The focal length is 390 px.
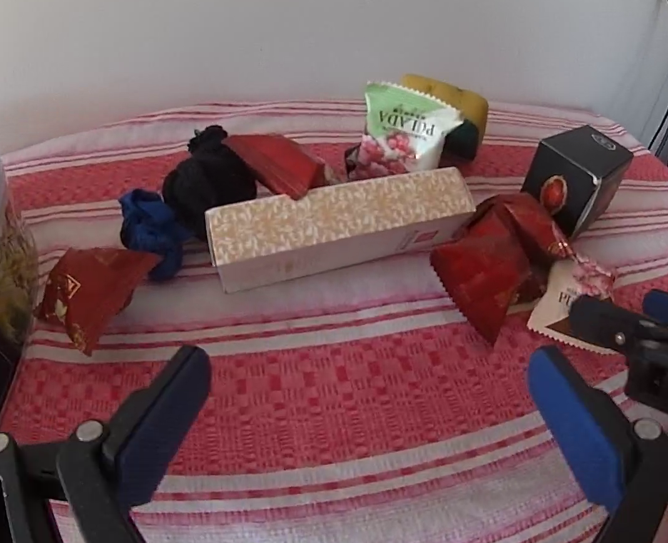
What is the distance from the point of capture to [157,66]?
26.7 cm

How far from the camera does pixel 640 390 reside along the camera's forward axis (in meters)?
0.091

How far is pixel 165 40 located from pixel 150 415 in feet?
0.979

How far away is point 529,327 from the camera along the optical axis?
0.169 metres

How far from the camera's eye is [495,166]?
0.278m

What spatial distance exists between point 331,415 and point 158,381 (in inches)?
2.97

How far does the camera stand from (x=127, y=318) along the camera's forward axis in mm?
164

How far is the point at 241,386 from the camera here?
0.148 meters

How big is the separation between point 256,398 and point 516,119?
1.226ft

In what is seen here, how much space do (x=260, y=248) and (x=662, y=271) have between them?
10.95 inches

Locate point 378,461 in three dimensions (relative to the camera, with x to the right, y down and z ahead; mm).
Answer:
(15, 71, 130)

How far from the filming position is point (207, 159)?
17.7 centimetres

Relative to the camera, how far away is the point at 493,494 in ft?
0.392

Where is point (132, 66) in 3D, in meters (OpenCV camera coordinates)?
(-0.176, -0.167, 0.258)

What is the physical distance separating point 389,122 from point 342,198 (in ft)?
0.197

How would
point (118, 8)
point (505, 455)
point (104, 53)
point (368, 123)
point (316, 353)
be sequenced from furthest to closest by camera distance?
point (104, 53) → point (118, 8) → point (368, 123) → point (316, 353) → point (505, 455)

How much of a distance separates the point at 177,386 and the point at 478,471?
0.112 metres

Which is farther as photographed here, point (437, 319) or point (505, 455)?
point (437, 319)

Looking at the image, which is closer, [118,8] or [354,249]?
[354,249]

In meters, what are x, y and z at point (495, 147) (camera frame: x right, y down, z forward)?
(0.140, -0.108, 0.301)

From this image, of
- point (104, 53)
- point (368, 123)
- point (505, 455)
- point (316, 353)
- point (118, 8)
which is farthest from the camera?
point (104, 53)

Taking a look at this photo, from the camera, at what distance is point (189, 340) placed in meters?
0.161

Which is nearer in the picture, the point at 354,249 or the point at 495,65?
the point at 354,249
